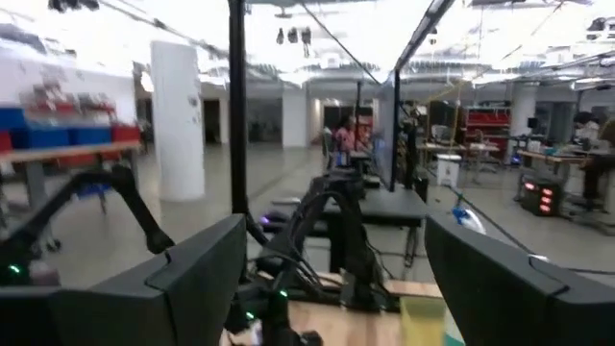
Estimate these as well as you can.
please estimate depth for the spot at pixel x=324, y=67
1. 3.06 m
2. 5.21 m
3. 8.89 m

2

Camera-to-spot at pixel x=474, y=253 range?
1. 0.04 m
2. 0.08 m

2

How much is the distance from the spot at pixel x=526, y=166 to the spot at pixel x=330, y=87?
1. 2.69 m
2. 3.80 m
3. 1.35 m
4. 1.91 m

2

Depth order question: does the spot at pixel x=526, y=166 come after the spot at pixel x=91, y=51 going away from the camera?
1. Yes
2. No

1

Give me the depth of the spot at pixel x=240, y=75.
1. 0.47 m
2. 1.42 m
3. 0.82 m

3

